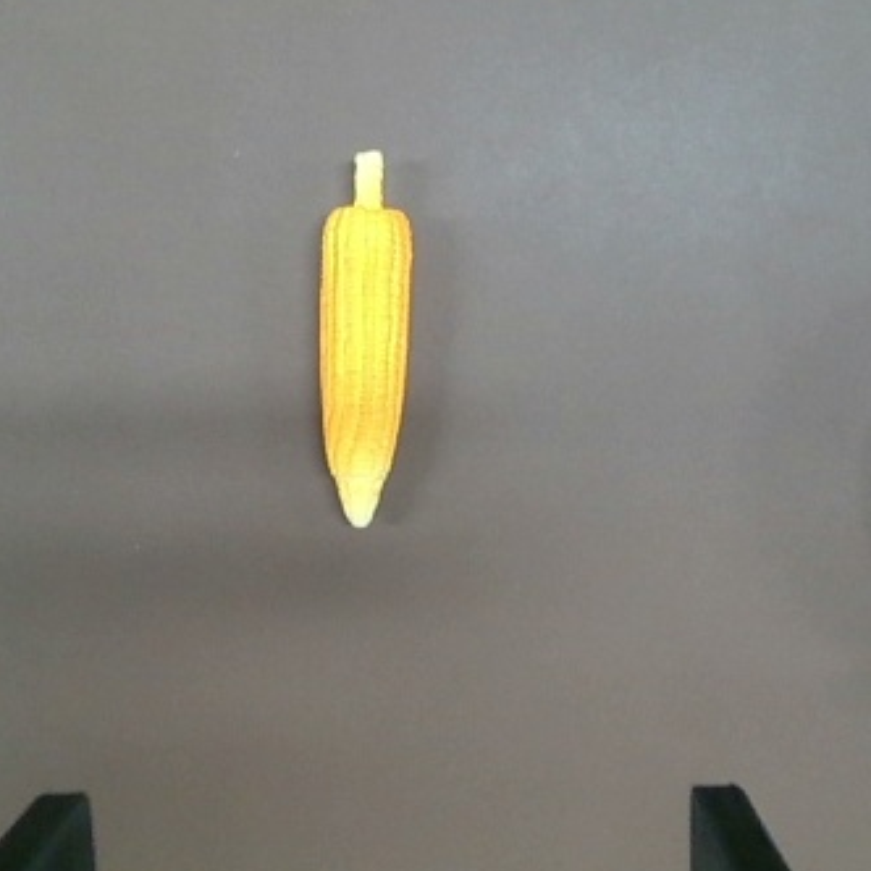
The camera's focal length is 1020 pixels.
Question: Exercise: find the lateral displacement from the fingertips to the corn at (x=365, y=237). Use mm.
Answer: 37 millimetres left to line up with the corn at (x=365, y=237).

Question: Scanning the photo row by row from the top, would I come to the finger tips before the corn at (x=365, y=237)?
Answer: No.

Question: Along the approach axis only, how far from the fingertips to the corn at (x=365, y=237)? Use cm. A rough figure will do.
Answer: Around 39 centimetres forward.

